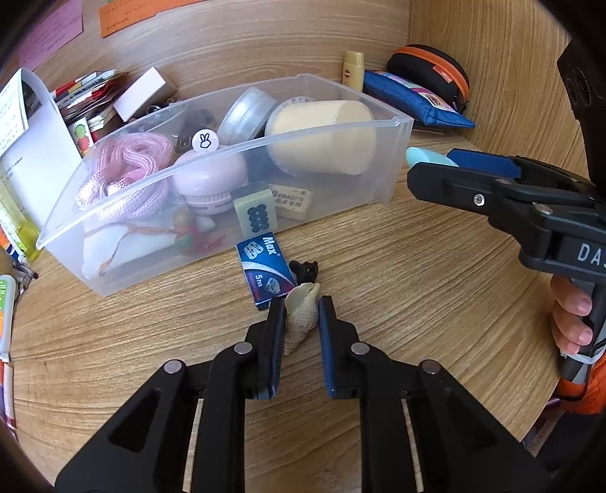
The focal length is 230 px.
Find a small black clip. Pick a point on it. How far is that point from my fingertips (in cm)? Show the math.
Where the fingertips would meet: at (302, 305), depth ~ 13.1 cm
Small black clip: at (305, 269), depth ~ 13.9 cm
Ahead = object depth - fingertip depth = 13.9 - 13.1 = 0.8 cm
Right of the fingertips ~ 0.2 cm
Down from the fingertips ~ -2.0 cm
Straight-line distance = sqrt(ahead**2 + right**2 + down**2) = sqrt(0.8**2 + 0.2**2 + (-2.0)**2) = 2.2 cm
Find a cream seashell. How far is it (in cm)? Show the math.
Position in the image: (300, 308)
Edges: (299, 344), (303, 283)
Apparent size = sqrt((303 - 299)**2 + (344 - 283)**2) = 61 px
Actual size ~ 3.3 cm
Distance = focal length * actual size / apparent size = 230 * 3.3 / 61 = 12.4 cm
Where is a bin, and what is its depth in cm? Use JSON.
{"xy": [394, 124], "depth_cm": 12.3}
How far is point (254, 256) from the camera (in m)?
0.144
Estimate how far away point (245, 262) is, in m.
0.142
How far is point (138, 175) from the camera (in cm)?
12.5
